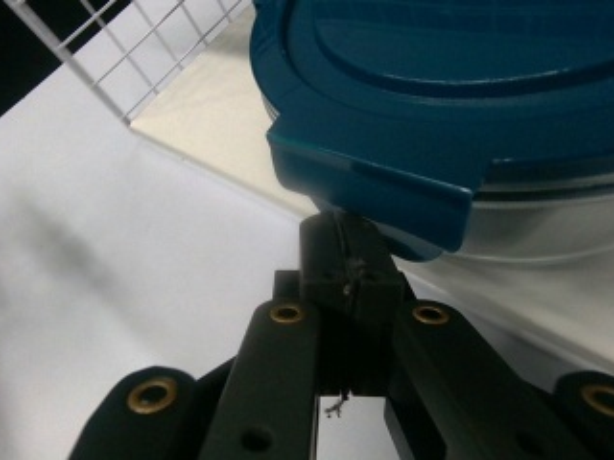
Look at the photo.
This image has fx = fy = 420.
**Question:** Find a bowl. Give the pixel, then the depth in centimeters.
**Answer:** (x=561, y=204), 9.5 cm

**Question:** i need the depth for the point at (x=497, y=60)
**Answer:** 9.0 cm.

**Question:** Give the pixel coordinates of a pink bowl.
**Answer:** Pink bowl not found.

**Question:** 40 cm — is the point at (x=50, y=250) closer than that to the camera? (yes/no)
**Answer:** Yes.

